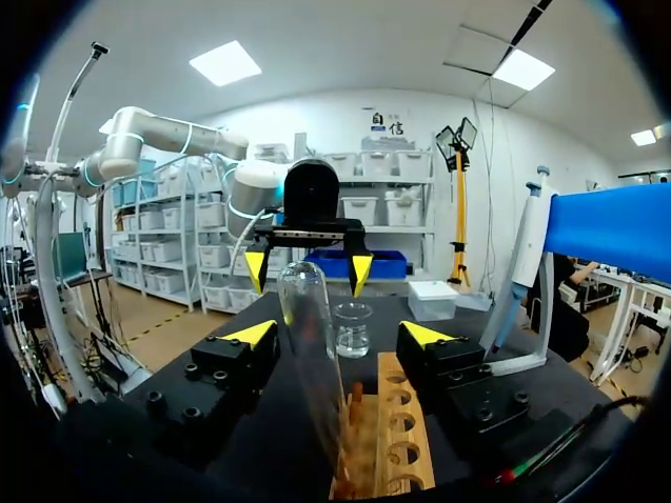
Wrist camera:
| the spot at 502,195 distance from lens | 79.0 in |
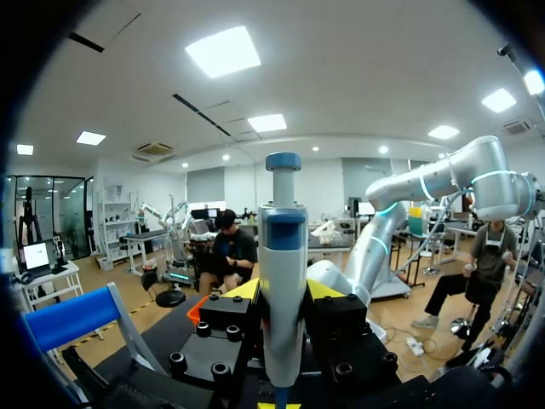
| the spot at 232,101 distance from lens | 83.4 in |
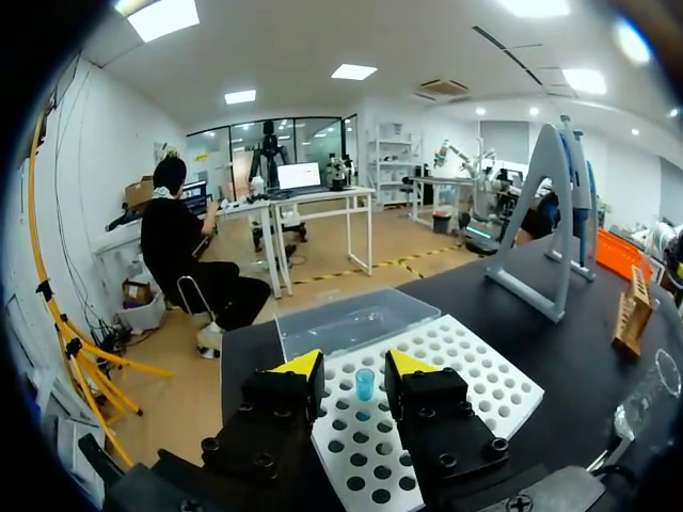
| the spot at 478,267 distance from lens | 15.4 in |
